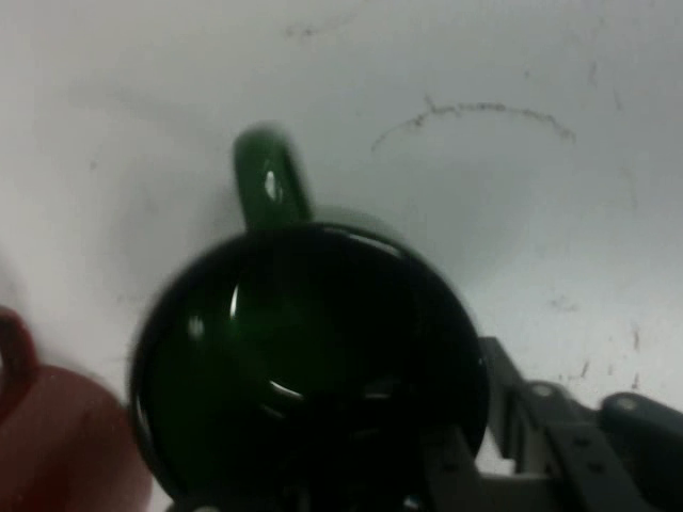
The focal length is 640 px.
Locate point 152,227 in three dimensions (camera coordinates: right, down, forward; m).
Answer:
(-0.069, -0.010, 0.236)

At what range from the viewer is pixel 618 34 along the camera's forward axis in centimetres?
21.5

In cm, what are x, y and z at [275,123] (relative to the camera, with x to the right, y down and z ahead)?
(-2.3, -4.6, 22.6)

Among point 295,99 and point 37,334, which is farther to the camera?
point 37,334

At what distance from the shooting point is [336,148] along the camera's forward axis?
22.7cm

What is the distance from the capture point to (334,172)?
0.752 ft

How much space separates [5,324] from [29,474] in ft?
0.17

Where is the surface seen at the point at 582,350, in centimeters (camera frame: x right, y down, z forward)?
(9.0, 3.6, 24.3)

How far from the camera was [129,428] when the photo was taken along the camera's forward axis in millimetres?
240

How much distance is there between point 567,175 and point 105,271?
17.1 centimetres

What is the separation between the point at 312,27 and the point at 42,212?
0.12m

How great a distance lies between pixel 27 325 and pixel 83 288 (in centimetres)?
2.6

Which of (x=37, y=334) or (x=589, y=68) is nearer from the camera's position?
(x=589, y=68)

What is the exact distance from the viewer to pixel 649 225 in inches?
9.08

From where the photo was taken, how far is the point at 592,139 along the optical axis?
8.81 inches

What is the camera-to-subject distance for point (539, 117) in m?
0.22

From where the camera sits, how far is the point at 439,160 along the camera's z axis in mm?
227

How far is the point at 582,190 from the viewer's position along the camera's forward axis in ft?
0.75

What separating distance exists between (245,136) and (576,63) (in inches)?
4.46

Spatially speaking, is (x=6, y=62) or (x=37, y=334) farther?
(x=37, y=334)

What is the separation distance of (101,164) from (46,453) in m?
0.10
